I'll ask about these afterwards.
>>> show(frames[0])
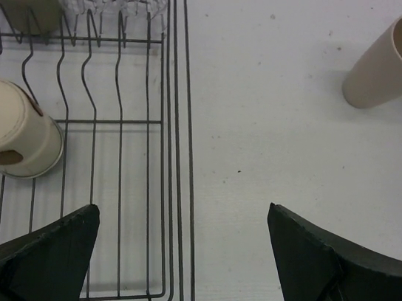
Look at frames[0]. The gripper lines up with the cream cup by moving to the left.
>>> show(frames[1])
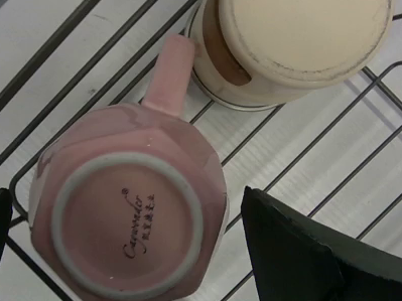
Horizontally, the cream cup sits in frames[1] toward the right.
